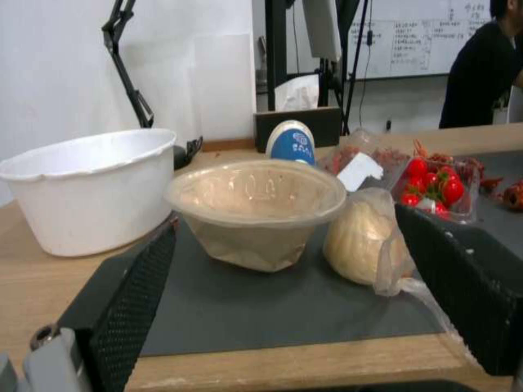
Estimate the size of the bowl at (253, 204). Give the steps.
Real size ≈ 12.4 cm
Endpoints: (241, 266), (262, 159)
Size in pixels = √((262 - 241)² + (266 - 159)²) = 109 px
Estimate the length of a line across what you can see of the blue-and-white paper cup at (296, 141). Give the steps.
Real size ≈ 7.6 cm
Endpoints: (269, 136), (313, 144)
Size in pixels = √((313 - 269)² + (144 - 136)²) = 45 px
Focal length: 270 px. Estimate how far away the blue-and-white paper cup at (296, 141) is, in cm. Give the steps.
Distance = focal length · real size / size in pixels = 270 · 7.6 / 45 = 45.6 cm
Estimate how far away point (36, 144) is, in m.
0.782
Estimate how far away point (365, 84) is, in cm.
267.7
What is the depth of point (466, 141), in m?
0.651
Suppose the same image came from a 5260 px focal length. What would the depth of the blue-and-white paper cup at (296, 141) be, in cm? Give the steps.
Distance = focal length · real size / size in pixels = 5260 · 7.6 / 45 = 888.4 cm
